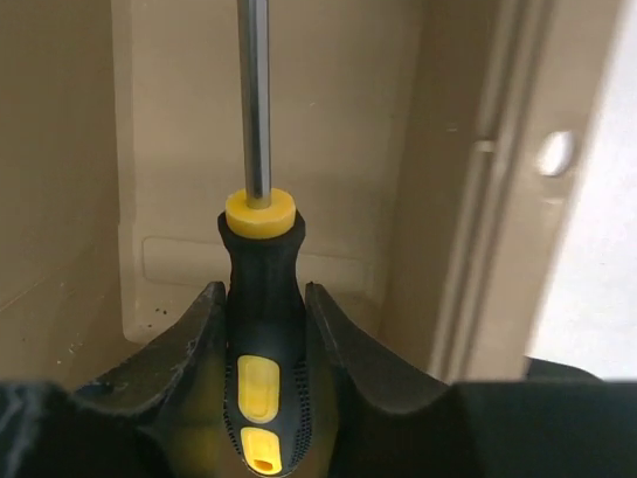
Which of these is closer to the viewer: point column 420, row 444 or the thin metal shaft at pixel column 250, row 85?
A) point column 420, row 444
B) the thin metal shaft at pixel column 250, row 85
A
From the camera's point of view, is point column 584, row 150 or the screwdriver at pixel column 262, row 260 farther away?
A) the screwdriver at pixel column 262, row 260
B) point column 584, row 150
B
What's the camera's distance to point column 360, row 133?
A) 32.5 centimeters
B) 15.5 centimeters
A
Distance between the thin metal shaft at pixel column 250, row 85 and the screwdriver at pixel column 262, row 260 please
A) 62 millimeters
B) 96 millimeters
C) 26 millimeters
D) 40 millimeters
D
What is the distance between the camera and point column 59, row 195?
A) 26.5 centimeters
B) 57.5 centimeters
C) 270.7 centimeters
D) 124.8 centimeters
A
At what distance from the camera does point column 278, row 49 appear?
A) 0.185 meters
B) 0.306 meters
B
